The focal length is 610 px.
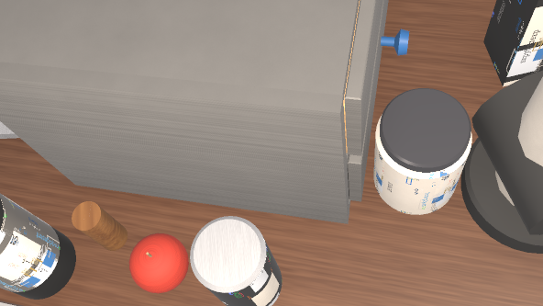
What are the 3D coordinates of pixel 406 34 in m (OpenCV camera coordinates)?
(0.139, -0.122, 0.628)

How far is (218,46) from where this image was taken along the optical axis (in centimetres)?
44.5

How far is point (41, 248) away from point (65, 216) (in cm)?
9.8

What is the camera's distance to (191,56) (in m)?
0.445

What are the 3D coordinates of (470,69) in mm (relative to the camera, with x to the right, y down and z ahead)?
(225, -94, 689)

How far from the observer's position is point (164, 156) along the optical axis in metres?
0.553

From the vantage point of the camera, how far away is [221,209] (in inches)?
26.03

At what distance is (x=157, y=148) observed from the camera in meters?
0.537

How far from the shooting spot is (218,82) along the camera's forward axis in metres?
0.433

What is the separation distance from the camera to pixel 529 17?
0.563 metres

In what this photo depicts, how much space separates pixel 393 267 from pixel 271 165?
182mm

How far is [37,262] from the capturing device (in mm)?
585

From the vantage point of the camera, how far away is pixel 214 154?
0.525m

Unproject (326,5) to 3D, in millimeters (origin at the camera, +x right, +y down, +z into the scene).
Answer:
(41, -108, 447)
